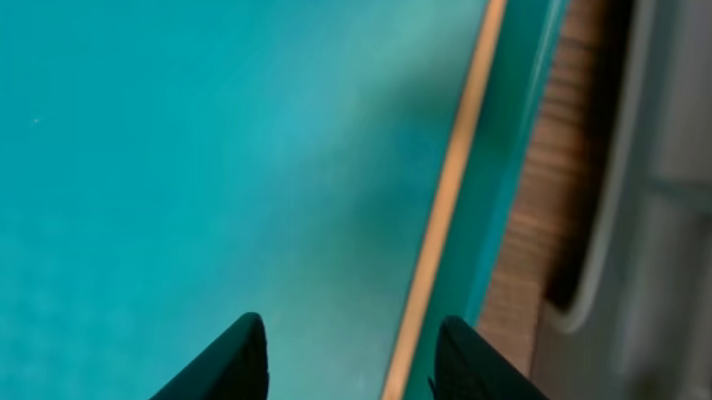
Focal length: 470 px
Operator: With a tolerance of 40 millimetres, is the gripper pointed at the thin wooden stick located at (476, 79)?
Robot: No
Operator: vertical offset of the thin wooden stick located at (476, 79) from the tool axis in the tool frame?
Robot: Shift 33 millimetres up.
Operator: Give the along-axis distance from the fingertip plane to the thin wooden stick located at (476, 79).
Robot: Around 83 millimetres to go.
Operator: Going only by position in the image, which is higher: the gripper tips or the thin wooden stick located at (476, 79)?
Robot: The thin wooden stick located at (476, 79) is higher in the image.
